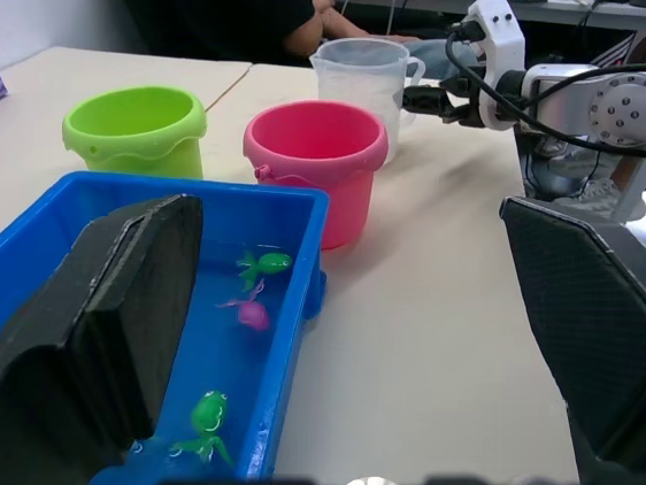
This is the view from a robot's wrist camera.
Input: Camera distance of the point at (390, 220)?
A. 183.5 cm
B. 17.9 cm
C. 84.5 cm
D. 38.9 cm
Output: D. 38.9 cm
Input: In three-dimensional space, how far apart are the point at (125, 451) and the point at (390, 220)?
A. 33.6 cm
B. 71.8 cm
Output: A. 33.6 cm
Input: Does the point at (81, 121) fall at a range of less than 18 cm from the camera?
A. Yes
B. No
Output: B. No
